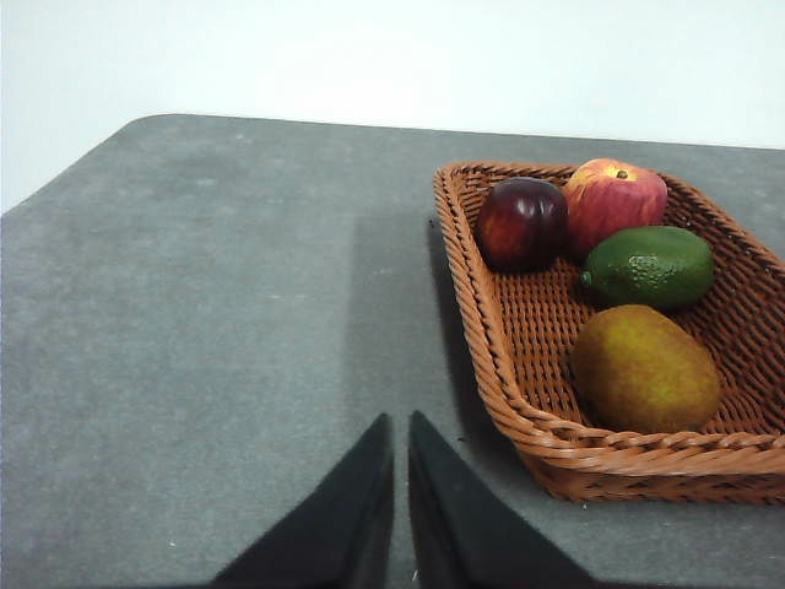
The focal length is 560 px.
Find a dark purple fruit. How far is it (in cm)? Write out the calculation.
Location: (521, 221)
Edge pixels: (521, 177), (521, 271)
Size in the image = 271 - 177 = 94 px
Actual size ≈ 6.5 cm
Depth = focal length · actual size / size in the image = 560 · 6.5 / 94 = 38.7 cm
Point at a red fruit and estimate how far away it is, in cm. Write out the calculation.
Location: (616, 203)
Edge pixels: (568, 217), (660, 177)
Size in the image = √((660 - 568)² + (217 - 177)²) = 100 px
Actual size ≈ 6.6 cm
Depth = focal length · actual size / size in the image = 560 · 6.6 / 100 = 37.0 cm
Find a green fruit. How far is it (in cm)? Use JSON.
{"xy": [650, 263], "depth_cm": 32.8}
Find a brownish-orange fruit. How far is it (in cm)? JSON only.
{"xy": [644, 369], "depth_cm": 24.8}
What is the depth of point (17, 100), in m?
0.654
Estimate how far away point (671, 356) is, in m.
0.251
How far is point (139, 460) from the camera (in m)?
0.250
